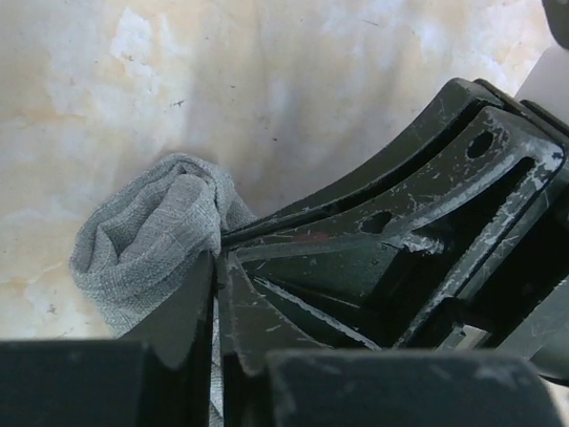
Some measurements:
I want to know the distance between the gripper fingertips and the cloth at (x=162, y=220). The gap is 0.024 m.
